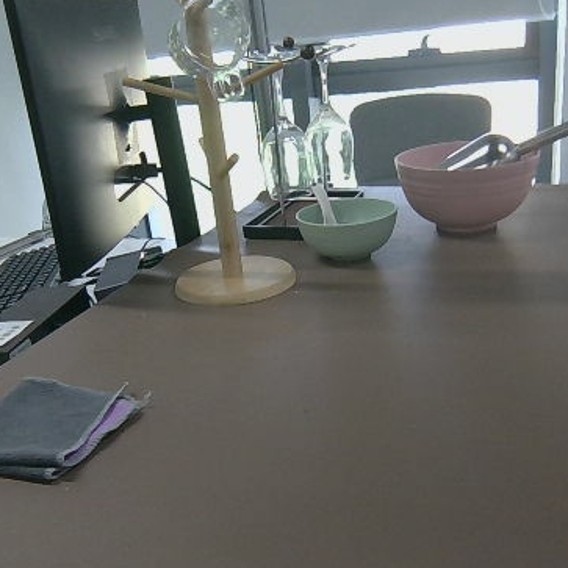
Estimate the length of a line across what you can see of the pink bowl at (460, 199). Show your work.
Physical span ≈ 16.9 cm
Edge pixels: (400, 178), (525, 197)
Apparent span = √((525 − 400)² + (197 − 178)²) = 126 px
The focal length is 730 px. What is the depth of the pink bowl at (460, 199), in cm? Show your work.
Depth = focal length × physical span / apparent span = 730 × 16.9 / 126 = 97.9 cm
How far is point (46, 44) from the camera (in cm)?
83.2
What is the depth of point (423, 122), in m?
2.229
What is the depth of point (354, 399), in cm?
61.3
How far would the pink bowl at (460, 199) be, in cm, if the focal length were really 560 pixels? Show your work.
Depth = focal length × physical span / apparent span = 560 × 16.9 / 126 = 75.1 cm
